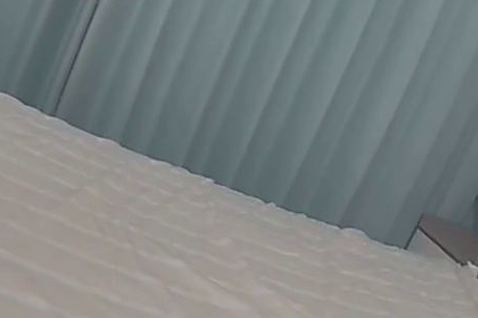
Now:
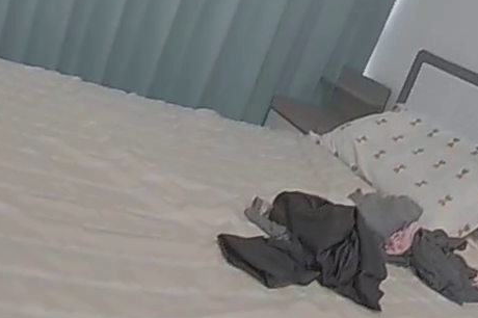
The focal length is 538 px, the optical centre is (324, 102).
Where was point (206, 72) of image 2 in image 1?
[353, 185]
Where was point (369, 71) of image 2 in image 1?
out of view
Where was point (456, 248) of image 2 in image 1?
out of view
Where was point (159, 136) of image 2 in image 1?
[304, 265]
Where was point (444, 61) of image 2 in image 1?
out of view
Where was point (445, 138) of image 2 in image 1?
out of view
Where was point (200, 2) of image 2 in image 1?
[351, 105]
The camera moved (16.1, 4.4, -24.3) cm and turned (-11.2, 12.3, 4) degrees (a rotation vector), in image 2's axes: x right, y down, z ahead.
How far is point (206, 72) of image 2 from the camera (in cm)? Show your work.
Same point in image 1: (353, 185)
Lens distortion: small
With the camera's turn undone = (353, 185) rotated by (11.2, -12.3, -4) degrees = (239, 81)
Disparity in x = 239 - 206 = 33 px
Pixels from centre = 239 - 324 = -85 px
Depth = (focal length × move right - pixels from centre × move ahead) / disparity = (538 × 16.1 - (-85) × (-24.3)) / 33 = (8661.8 - 2065.5) / 33 = 6596.3 / 33 = 199.9 cm
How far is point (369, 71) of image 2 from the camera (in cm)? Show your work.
Same point in image 1: out of view, so can't triangulate
Estimated depth ≈ 239.1 cm
